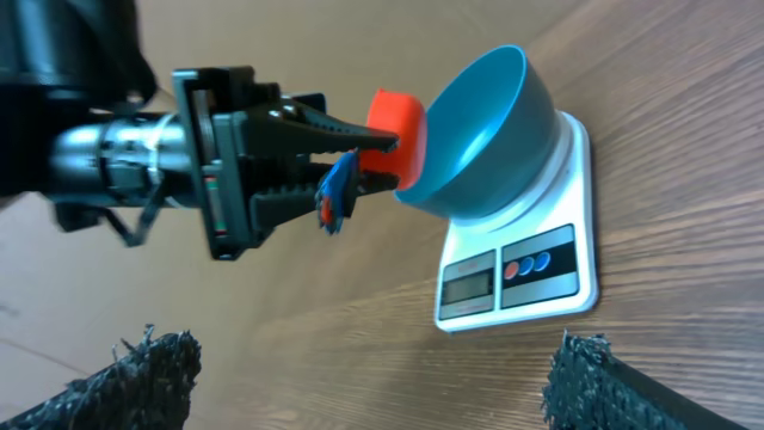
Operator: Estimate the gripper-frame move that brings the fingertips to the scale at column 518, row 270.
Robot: Right by 4.3 inches / down by 3.8 inches / forward by 7.4 inches
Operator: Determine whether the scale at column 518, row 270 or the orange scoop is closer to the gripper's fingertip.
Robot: The orange scoop
